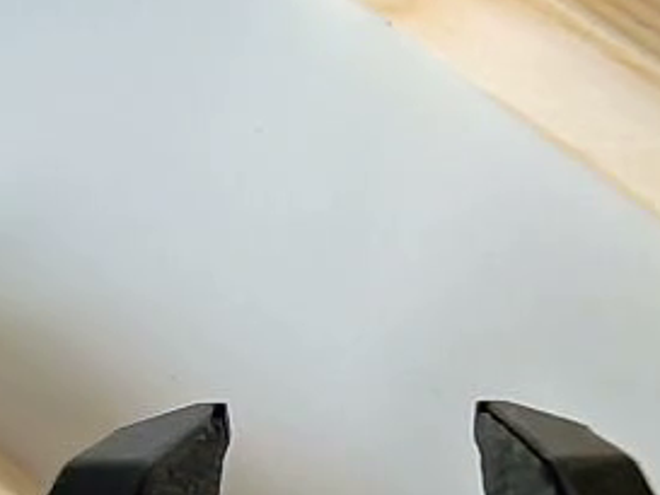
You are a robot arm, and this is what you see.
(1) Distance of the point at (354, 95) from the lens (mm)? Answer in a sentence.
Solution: Measured from the camera, the point at (354, 95) is 175 millimeters away.
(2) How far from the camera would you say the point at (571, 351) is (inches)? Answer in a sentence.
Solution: The z-distance from the camera to the point at (571, 351) is 5.3 inches.
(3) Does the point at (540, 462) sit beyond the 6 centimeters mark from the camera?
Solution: yes
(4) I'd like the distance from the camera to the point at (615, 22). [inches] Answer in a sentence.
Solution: In this image, the depth of the point at (615, 22) is roughly 5.8 inches.
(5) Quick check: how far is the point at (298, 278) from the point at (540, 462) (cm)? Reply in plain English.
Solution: Straight-line distance, the point at (298, 278) to the point at (540, 462): 8.4 centimeters.
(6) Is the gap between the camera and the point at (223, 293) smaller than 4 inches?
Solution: no
